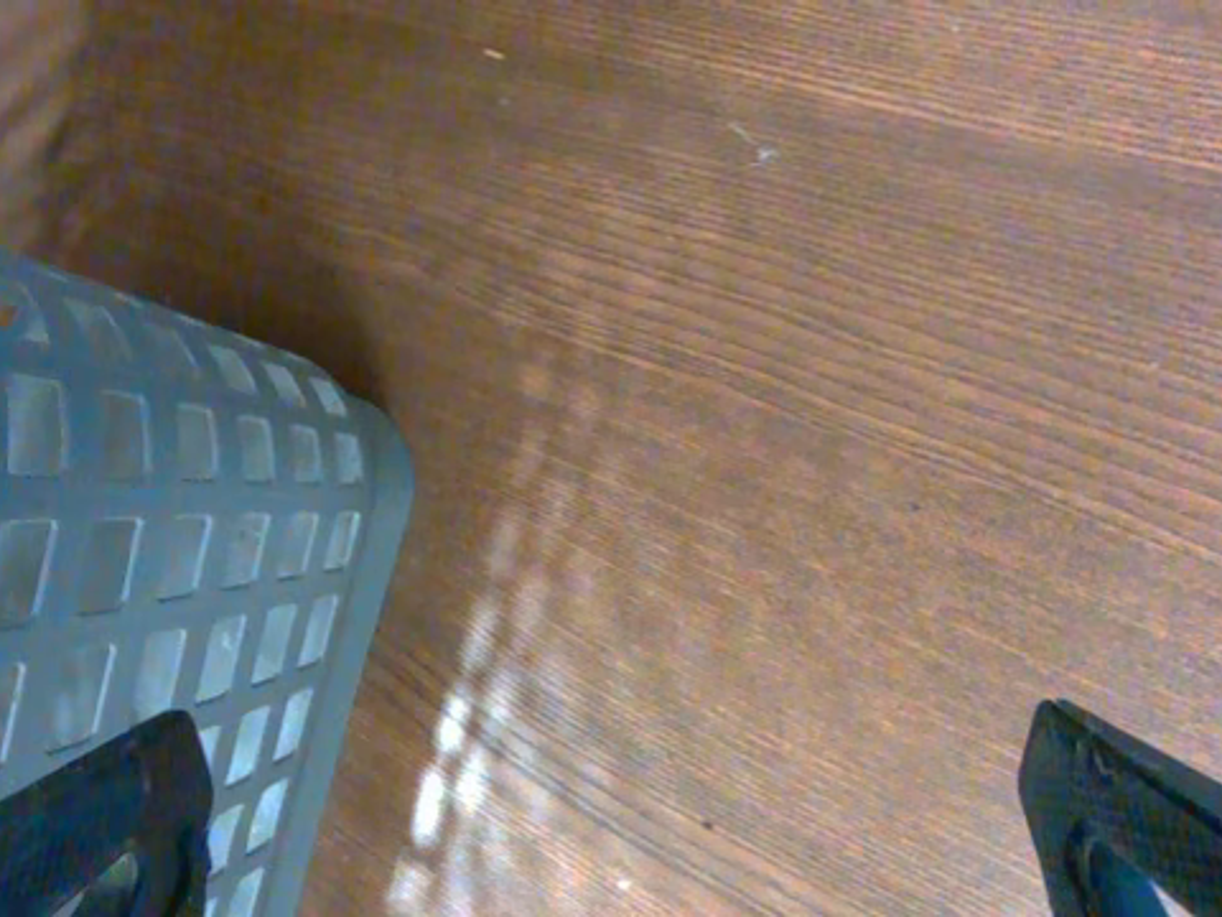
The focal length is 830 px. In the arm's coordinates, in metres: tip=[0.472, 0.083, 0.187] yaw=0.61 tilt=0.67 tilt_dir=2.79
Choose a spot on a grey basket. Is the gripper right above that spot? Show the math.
Grey basket: at (34, 510)
Spot straight below the gripper: (858, 610)
Offset right in the image ~ -0.153 m
Offset up in the image ~ 0.027 m
Image right, in the arm's axes = (cos(yaw), sin(yaw)) = (cos(0.61), sin(0.61)) = (0.820, 0.573)
Image up, in the arm's axes = (-sin(yaw), cos(yaw)) = (-0.573, 0.820)
Move = offset right * image right + offset up * image up = -0.153 * (0.820, 0.573) + 0.027 * (-0.573, 0.820) = (-0.141, -0.066) m
Target = tip + move = (0.472, 0.083) + (-0.141, -0.066) = (0.331, 0.017) m
Distance to move = sqrt((-0.141)**2 + (-0.066)**2) = 0.156 m
Lined up (within 0.02 m)? 0.156 >= 0.02, so no
